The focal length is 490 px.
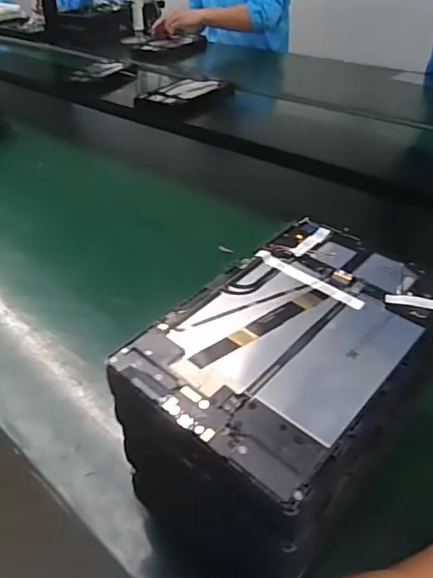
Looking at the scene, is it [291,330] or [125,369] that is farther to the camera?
[291,330]

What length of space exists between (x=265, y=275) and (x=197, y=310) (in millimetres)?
69

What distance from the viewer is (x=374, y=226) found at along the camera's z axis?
128.3 cm

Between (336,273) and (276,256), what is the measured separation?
5.1 centimetres

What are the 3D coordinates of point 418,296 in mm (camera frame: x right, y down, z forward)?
(148, 4, 378)

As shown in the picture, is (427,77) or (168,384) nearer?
(168,384)

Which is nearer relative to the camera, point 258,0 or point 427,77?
point 427,77

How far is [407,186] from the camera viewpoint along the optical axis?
1205 millimetres

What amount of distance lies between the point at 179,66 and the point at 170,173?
71.9 cm

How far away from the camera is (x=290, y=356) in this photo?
0.332 meters

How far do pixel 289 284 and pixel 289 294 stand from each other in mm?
13

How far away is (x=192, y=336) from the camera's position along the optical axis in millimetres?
344

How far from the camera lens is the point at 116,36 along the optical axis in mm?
1942

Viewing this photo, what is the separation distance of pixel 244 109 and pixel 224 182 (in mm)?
212

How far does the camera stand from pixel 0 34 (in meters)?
2.212

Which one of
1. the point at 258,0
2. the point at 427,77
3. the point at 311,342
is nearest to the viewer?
the point at 311,342

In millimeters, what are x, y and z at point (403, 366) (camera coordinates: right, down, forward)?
(119, 49, 330)

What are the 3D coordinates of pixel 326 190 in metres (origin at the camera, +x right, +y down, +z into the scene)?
(0.284, -0.262, 1.301)

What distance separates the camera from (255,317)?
1.185 ft

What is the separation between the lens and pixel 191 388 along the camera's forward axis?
30.6 centimetres

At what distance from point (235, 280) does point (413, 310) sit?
130mm

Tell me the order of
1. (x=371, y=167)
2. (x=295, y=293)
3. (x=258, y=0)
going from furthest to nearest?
(x=258, y=0), (x=371, y=167), (x=295, y=293)

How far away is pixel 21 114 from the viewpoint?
1.729 metres
